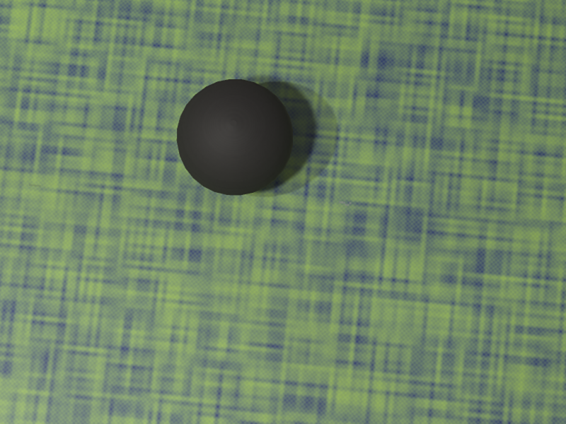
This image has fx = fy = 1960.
camera range to the ball located at (235, 137) ... 61.6 cm
the spot at pixel (276, 148) depth value ... 62.3 cm
the spot at pixel (44, 70) observed depth ... 66.0 cm
depth at the spot at pixel (405, 271) ... 64.6 cm
